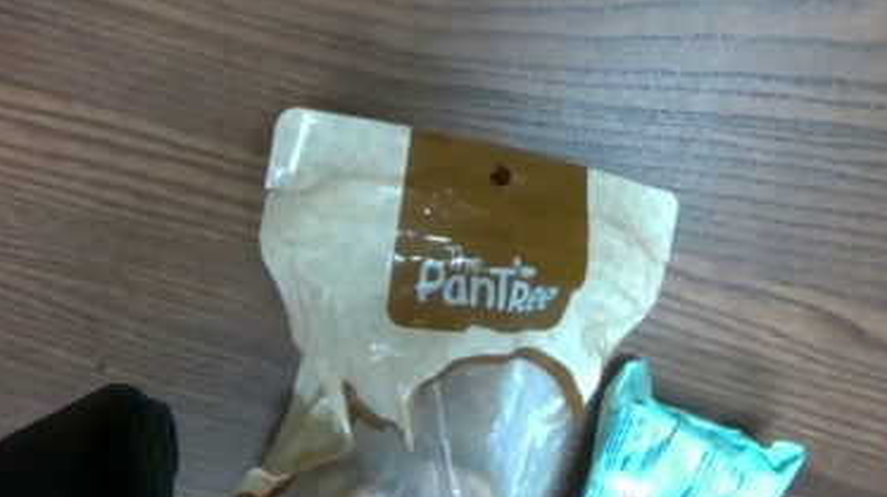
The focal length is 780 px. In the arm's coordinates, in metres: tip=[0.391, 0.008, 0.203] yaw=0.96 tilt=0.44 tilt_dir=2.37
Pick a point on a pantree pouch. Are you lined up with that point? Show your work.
Pantree pouch: at (467, 255)
Spot straight below the gripper: (490, 253)
Gap right in the picture ≈ -0.008 m
Gap up in the picture ≈ -0.001 m
Picture right, in the arm's axes = (cos(yaw), sin(yaw)) = (cos(0.96), sin(0.96)) = (0.574, 0.819)
Picture up, in the arm's axes = (-sin(yaw), cos(yaw)) = (-0.819, 0.574)
Move = gap right * picture right + gap up * picture up = -0.008 * (0.574, 0.819) + (-0.001) * (-0.819, 0.574) = (-0.004, -0.007) m
Goal = tip + move = (0.391, 0.008) + (-0.004, -0.007) = (0.387, 0.001) m
Distance to move = sqrt((-0.004)^2 + (-0.007)^2) = 0.008 m
Lined up (within 0.02 m)? 0.008 < 0.02, so yes
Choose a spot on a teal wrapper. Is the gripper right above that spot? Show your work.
Teal wrapper: at (683, 481)
Spot straight below the gripper: (490, 253)
Gap right in the picture ≈ 0.070 m
Gap up in the picture ≈ -0.085 m
Picture right, in the arm's axes = (cos(yaw), sin(yaw)) = (cos(0.96), sin(0.96)) = (0.574, 0.819)
Picture up, in the arm's axes = (-sin(yaw), cos(yaw)) = (-0.819, 0.574)
Move = gap right * picture right + gap up * picture up = 0.070 * (0.574, 0.819) + (-0.085) * (-0.819, 0.574) = (0.110, 0.009) m
Goal = tip + move = (0.391, 0.008) + (0.110, 0.009) = (0.501, 0.017) m
Distance to move = sqrt(0.110^2 + 0.009^2) = 0.110 m
Lined up (within 0.02 m)? 0.110 >= 0.02, so no
